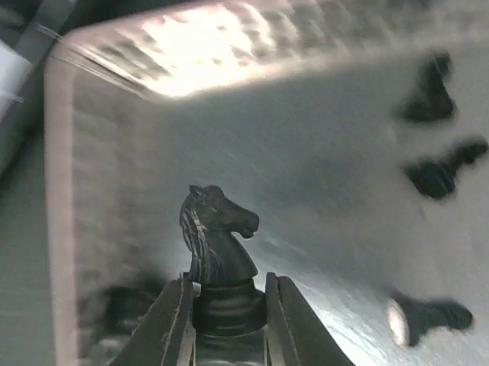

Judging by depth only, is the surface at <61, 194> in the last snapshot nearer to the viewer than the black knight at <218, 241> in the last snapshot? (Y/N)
N.
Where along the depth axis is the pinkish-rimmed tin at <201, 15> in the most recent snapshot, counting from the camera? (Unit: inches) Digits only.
4.6
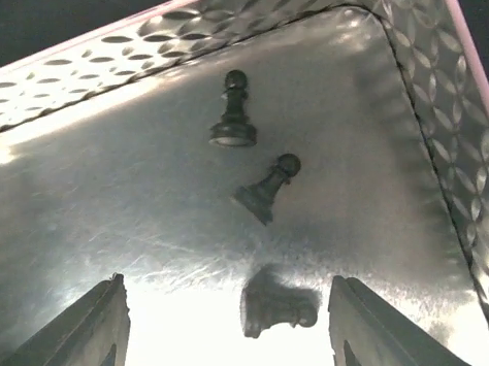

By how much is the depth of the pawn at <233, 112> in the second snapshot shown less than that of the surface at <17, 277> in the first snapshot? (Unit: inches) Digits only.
1.9
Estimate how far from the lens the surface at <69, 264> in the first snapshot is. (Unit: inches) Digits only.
4.7
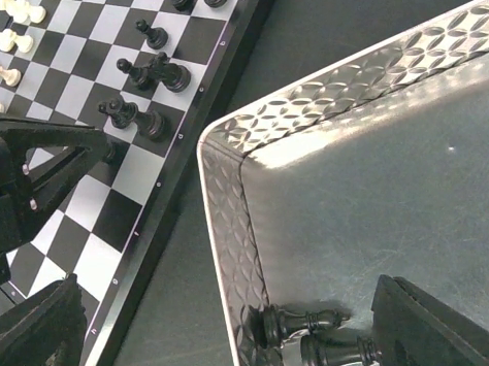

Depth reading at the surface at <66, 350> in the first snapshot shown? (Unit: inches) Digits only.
4.7
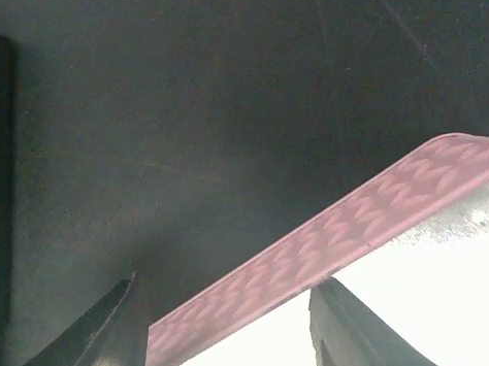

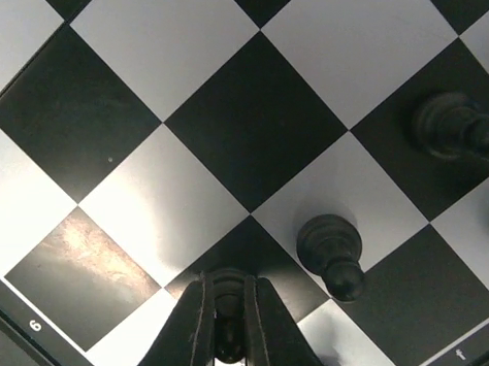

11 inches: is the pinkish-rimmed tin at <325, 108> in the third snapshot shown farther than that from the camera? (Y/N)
N.
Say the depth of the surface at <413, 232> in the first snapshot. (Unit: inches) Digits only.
5.7
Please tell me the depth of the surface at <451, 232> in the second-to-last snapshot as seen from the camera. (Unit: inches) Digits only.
4.9
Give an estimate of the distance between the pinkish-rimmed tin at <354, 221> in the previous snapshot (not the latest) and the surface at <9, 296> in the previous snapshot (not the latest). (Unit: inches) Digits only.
5.2
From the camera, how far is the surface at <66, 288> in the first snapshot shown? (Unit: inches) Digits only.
4.7
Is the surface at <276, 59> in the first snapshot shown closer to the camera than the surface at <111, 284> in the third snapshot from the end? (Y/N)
Y.
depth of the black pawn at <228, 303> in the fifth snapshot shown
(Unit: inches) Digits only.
3.8
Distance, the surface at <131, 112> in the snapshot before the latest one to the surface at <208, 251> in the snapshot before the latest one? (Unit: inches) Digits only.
2.2
